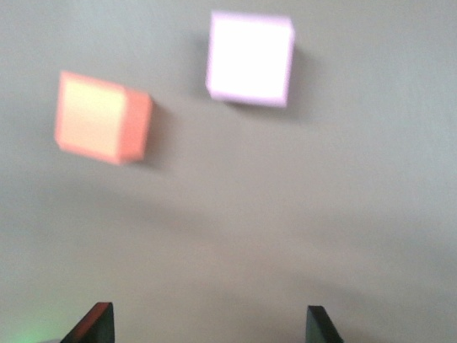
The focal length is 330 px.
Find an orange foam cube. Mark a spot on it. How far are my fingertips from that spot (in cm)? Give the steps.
Where the fingertips would meet: at (210, 321), depth ~ 16.4 cm
Orange foam cube: at (103, 118), depth ~ 28.8 cm
Ahead = object depth - fingertip depth = 28.8 - 16.4 = 12.4 cm
Right of the fingertips ~ -10.3 cm
Down from the fingertips ~ -13.3 cm
Total distance = sqrt(ahead**2 + right**2 + down**2) = sqrt(12.4**2 + (-10.3)**2 + (-13.3)**2) = 20.9 cm
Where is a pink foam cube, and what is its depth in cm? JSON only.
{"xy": [251, 59], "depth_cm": 26.1}
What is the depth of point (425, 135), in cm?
31.3
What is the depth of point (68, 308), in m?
0.408
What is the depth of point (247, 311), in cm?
37.8
